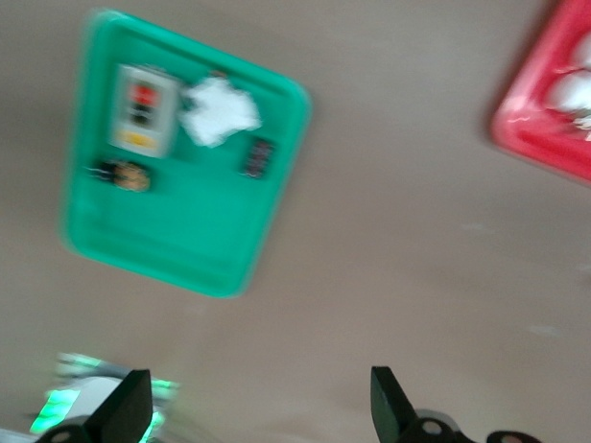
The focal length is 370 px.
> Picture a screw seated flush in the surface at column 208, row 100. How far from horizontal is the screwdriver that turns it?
86 deg
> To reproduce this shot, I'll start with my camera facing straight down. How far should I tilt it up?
24 deg
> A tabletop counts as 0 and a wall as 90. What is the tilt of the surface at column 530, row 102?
10 deg
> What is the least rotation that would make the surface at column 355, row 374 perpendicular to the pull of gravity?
0 deg
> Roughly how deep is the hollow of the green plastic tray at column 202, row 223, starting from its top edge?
3 centimeters
